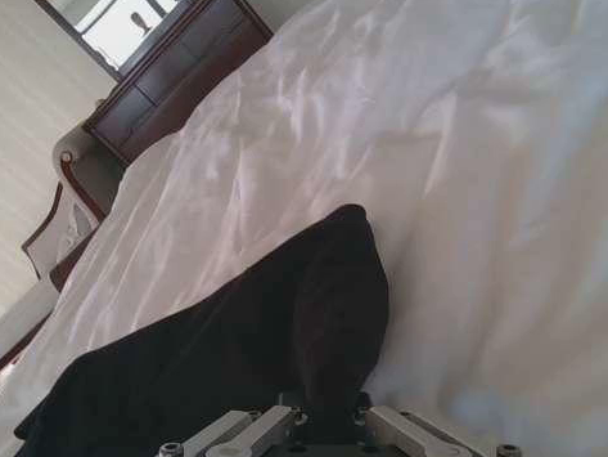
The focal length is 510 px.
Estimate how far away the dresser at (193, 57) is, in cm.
286.5
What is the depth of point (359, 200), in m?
0.373
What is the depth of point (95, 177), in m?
2.972
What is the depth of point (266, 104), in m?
0.818
